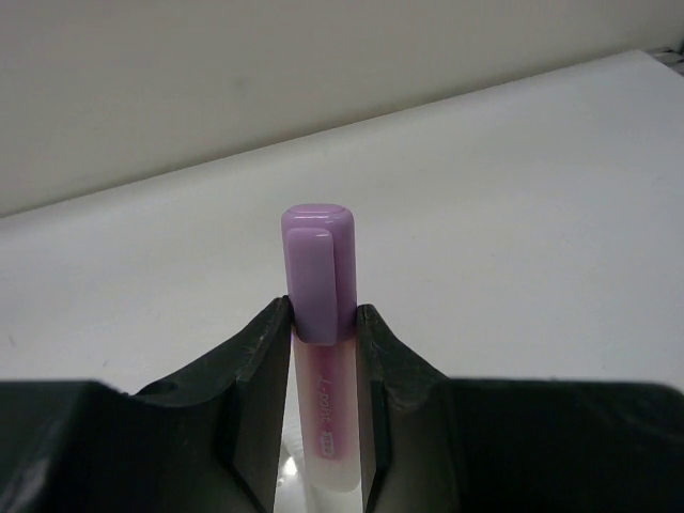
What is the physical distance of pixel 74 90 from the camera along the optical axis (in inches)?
17.26

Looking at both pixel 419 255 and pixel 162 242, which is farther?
pixel 162 242

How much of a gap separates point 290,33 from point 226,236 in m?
0.243

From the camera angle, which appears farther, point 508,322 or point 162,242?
point 162,242

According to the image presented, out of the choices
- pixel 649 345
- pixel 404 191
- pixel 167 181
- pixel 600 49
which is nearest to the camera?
pixel 649 345

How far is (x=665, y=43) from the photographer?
0.681 metres

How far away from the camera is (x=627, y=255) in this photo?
0.421 metres

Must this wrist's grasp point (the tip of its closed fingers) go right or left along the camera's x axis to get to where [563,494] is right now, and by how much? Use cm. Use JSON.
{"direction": "right", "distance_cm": 2.1}

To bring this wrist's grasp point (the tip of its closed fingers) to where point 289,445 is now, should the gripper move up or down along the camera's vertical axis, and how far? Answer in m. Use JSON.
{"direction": "down", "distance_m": 0.132}

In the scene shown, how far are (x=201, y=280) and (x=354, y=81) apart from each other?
32.6cm

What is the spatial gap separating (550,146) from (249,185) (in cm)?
38.4

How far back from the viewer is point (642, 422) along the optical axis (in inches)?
1.26

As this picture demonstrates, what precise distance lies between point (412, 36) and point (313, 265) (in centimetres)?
50.4

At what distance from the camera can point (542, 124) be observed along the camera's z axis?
55.2cm

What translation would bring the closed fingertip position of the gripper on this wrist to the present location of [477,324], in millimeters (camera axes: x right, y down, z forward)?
(136, 41, 241)

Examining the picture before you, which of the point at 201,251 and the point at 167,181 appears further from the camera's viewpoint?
the point at 167,181

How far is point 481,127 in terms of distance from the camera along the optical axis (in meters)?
0.557

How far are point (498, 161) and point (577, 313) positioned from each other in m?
0.216

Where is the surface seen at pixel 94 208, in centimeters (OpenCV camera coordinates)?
(-30.7, -6.8, 52.4)

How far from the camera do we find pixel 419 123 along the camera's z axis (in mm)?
572

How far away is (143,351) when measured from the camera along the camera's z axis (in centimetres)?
40.2

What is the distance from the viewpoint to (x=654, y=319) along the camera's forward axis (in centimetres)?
37.9

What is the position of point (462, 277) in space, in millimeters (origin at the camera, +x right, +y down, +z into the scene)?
(126, 15, 422)

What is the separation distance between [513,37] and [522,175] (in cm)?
23.5

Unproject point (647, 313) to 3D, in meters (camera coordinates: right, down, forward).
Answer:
(0.287, 0.047, 0.382)

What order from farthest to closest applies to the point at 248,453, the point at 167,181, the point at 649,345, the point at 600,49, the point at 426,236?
the point at 600,49 > the point at 167,181 > the point at 426,236 > the point at 649,345 > the point at 248,453

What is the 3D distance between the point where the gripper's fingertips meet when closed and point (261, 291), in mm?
292
